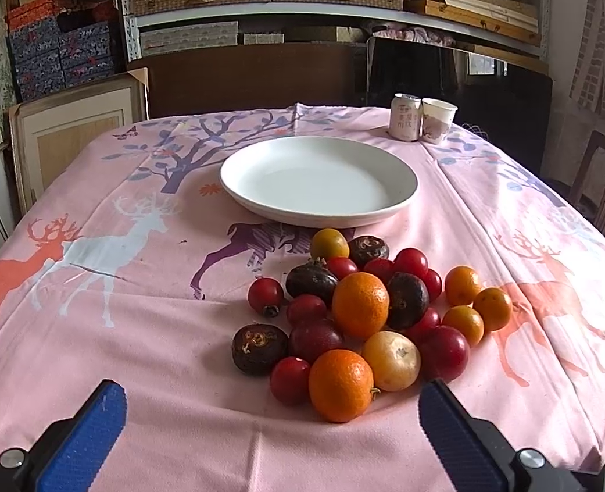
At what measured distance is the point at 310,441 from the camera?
0.621ft

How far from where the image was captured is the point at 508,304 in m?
0.266

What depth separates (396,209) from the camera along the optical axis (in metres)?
0.378

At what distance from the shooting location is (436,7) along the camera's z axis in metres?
1.169

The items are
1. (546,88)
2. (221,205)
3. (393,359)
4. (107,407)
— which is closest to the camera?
(107,407)

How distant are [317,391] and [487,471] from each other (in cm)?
14.6

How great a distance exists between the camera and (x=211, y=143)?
0.637 m

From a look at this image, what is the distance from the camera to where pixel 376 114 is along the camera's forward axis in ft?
2.707

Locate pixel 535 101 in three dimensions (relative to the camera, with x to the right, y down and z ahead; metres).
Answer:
(1.110, -0.710, 1.335)

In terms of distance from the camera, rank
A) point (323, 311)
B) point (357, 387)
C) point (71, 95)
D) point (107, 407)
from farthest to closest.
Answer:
point (71, 95) → point (323, 311) → point (357, 387) → point (107, 407)

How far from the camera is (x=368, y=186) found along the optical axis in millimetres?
489

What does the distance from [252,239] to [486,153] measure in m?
0.531

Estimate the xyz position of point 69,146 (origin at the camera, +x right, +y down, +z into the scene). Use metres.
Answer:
(-0.936, -0.435, 1.203)

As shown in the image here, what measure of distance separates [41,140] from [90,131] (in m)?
0.239

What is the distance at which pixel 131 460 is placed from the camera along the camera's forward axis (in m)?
0.171

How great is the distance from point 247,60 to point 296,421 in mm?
1371

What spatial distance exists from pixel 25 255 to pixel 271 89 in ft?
3.919

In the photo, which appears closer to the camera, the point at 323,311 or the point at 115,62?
the point at 323,311

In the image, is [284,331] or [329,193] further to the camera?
[329,193]

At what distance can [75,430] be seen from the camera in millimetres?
67

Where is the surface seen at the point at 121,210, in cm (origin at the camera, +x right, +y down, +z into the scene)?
(-23.6, -5.1, 42.8)

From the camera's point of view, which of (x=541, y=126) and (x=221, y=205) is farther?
(x=541, y=126)

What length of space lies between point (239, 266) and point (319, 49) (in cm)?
122.8
